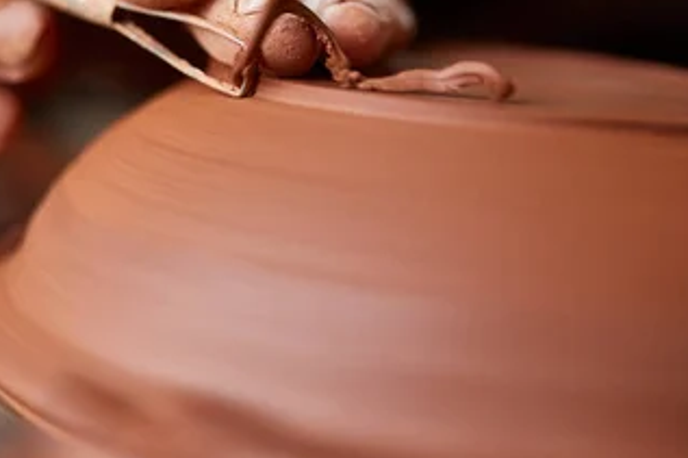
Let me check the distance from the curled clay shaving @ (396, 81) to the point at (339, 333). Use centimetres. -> 5.0
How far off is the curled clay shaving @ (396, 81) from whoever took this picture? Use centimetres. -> 35.9
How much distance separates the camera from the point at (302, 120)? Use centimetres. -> 35.4
